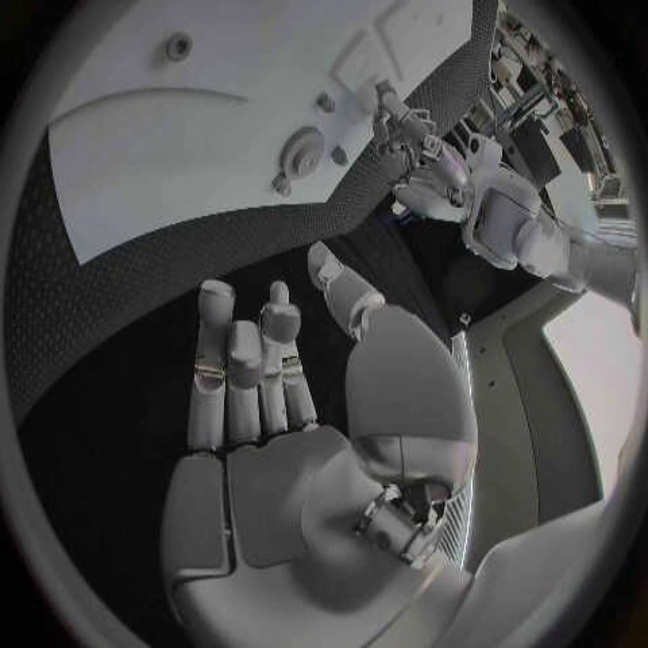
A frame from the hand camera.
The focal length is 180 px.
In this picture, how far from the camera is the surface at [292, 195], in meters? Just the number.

0.256

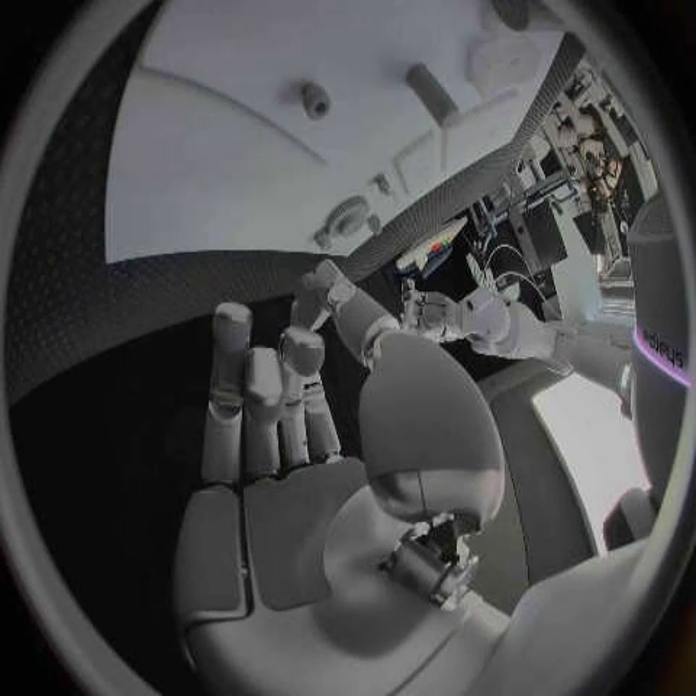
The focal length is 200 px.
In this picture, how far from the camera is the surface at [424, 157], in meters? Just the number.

0.177

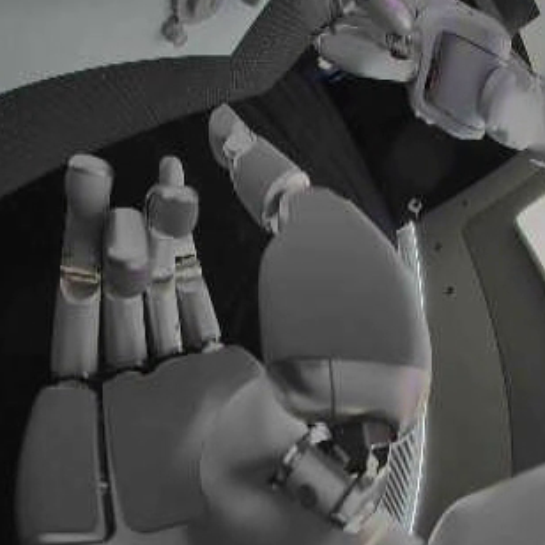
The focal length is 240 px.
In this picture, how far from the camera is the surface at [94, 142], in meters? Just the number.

0.218

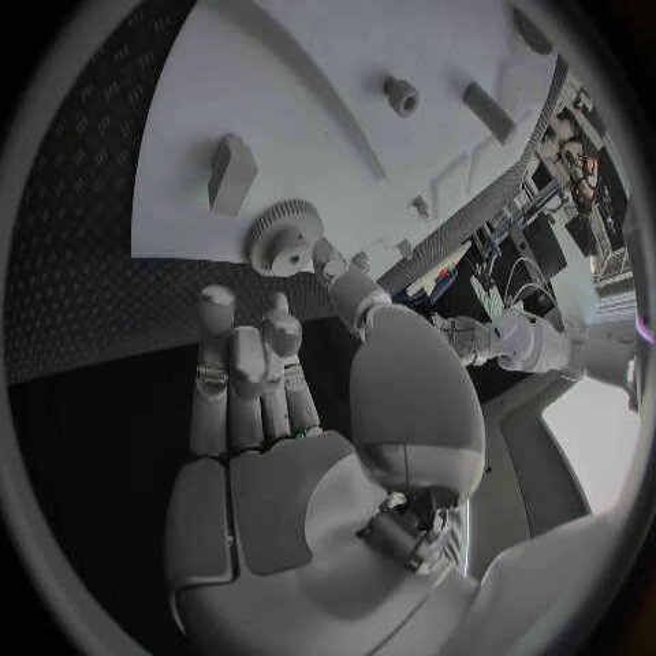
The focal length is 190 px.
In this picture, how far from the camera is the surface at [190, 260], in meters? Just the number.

0.108

